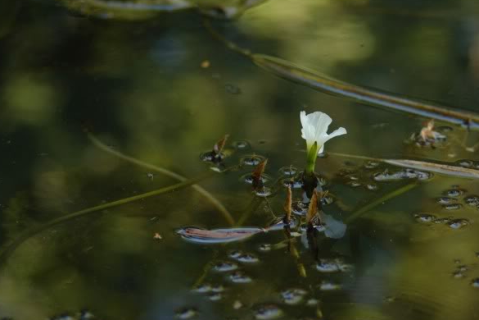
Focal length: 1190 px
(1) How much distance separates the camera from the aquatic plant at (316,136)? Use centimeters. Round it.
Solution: 47
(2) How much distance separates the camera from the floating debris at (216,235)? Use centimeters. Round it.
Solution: 46
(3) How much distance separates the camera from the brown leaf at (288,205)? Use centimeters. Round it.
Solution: 46
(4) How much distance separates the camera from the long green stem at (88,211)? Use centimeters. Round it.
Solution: 47
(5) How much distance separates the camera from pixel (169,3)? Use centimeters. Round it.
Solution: 64
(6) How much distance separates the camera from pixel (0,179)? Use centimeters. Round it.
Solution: 49
